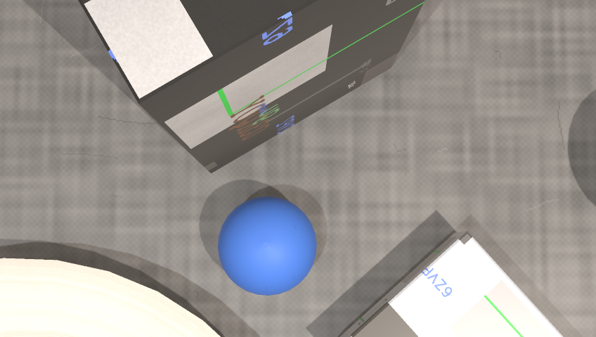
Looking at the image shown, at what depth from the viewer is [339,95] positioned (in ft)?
1.200

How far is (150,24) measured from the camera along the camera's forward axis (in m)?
0.201

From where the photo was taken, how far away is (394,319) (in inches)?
13.22

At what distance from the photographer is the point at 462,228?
0.368 meters

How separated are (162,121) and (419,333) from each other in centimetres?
15.4

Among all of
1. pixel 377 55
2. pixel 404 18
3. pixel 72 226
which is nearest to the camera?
pixel 404 18

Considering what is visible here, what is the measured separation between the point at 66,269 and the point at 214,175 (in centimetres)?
7.3

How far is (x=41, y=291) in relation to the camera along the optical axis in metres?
0.345

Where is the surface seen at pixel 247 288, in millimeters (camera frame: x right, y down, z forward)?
(-20, 47, 339)

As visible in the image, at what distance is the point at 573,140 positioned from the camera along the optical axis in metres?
0.372

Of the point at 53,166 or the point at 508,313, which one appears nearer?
the point at 508,313

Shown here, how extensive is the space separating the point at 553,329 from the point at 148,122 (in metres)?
0.187

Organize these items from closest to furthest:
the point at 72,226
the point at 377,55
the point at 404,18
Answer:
1. the point at 404,18
2. the point at 377,55
3. the point at 72,226

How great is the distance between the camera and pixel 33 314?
34.9 centimetres

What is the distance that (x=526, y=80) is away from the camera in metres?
0.375

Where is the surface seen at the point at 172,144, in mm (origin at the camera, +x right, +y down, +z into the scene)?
(-54, -10, 372)

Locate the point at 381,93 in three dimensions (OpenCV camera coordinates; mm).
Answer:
(36, -33, 374)

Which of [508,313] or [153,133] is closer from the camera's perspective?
[508,313]

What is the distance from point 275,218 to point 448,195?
83 mm

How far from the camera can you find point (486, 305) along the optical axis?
0.336 metres

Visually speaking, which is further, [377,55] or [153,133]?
[153,133]

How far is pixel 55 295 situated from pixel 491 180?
7.39 inches
